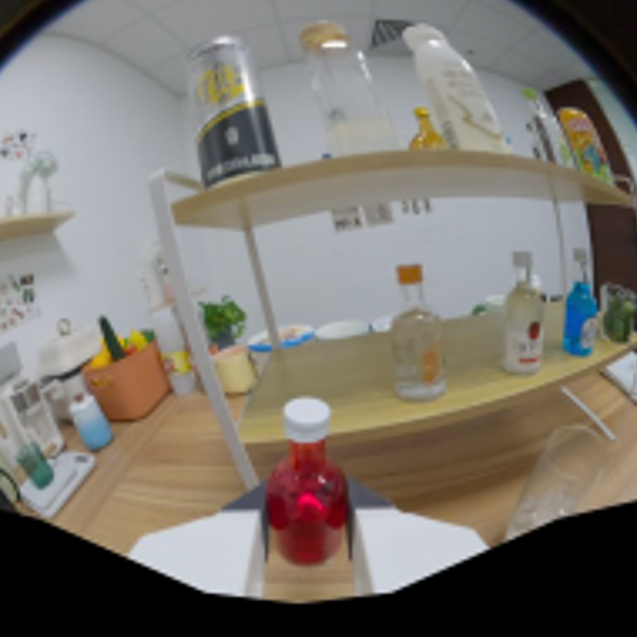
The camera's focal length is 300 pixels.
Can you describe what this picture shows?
A gripper holds a small bottle of red liquid in front of a two-level wooden shelf with bottles and a large can on it, with a wooden table below.

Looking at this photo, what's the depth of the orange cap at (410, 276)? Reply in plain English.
Somewhere near 18.8 cm.

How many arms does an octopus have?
Eight

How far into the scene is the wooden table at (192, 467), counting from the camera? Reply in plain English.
Estimated at 38.8 cm.

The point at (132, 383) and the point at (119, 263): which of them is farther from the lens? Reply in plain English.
The point at (119, 263) lies farther out.

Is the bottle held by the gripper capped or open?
Capped

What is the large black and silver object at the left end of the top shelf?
Can

